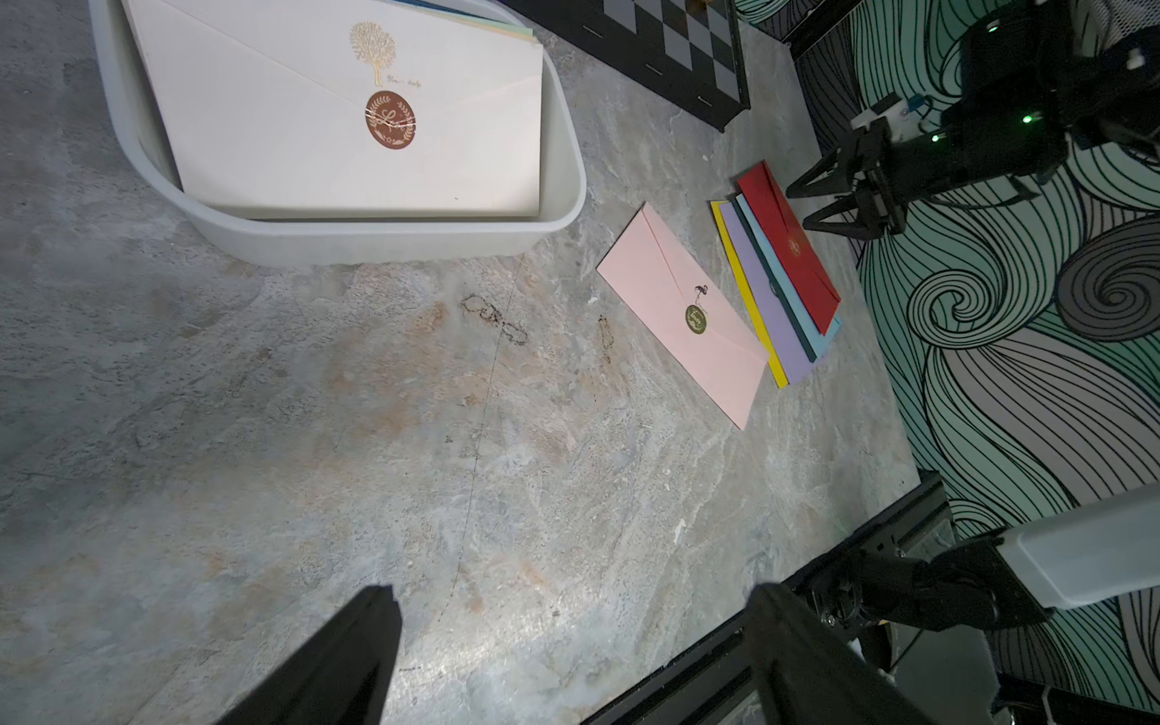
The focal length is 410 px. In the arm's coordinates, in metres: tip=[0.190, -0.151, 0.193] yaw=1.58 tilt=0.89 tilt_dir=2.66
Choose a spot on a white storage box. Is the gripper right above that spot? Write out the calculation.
White storage box: at (377, 241)
Going straight down, the gripper lands at: (419, 536)
Offset right in the picture ≈ -0.049 m
Offset up in the picture ≈ 0.154 m
Picture right, in the arm's axes = (cos(yaw), sin(yaw)) = (cos(1.58), sin(1.58)) = (-0.009, 1.000)
Picture up, in the arm's axes = (-sin(yaw), cos(yaw)) = (-1.000, -0.009)
Move = offset right · picture right + offset up · picture up = -0.049 · (-0.009, 1.000) + 0.154 · (-1.000, -0.009) = (-0.154, -0.050) m
Goal = tip + move = (0.190, -0.151) + (-0.154, -0.050) = (0.036, -0.201) m
Distance to move = √((-0.154)² + (-0.050)²) = 0.162 m
Lined up (within 0.02 m)? 0.162 ≥ 0.02, so no
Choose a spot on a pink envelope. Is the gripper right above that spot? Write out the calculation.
Pink envelope: at (684, 313)
Going straight down, the gripper lands at: (419, 536)
Offset right in the picture ≈ 0.241 m
Offset up in the picture ≈ 0.192 m
Picture right, in the arm's axes = (cos(yaw), sin(yaw)) = (cos(1.58), sin(1.58)) = (-0.009, 1.000)
Picture up, in the arm's axes = (-sin(yaw), cos(yaw)) = (-1.000, -0.009)
Move = offset right · picture right + offset up · picture up = 0.241 · (-0.009, 1.000) + 0.192 · (-1.000, -0.009) = (-0.194, 0.239) m
Goal = tip + move = (0.190, -0.151) + (-0.194, 0.239) = (-0.004, 0.088) m
Distance to move = √((-0.194)² + 0.239²) = 0.308 m
Lined up (within 0.02 m)? 0.308 ≥ 0.02, so no
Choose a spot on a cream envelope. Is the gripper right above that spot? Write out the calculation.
Cream envelope: at (351, 125)
Going straight down, the gripper lands at: (419, 536)
Offset right in the picture ≈ -0.070 m
Offset up in the picture ≈ 0.220 m
Picture right, in the arm's axes = (cos(yaw), sin(yaw)) = (cos(1.58), sin(1.58)) = (-0.009, 1.000)
Picture up, in the arm's axes = (-sin(yaw), cos(yaw)) = (-1.000, -0.009)
Move = offset right · picture right + offset up · picture up = -0.070 · (-0.009, 1.000) + 0.220 · (-1.000, -0.009) = (-0.219, -0.072) m
Goal = tip + move = (0.190, -0.151) + (-0.219, -0.072) = (-0.029, -0.223) m
Distance to move = √((-0.219)² + (-0.072)²) = 0.231 m
Lined up (within 0.02 m)? 0.231 ≥ 0.02, so no
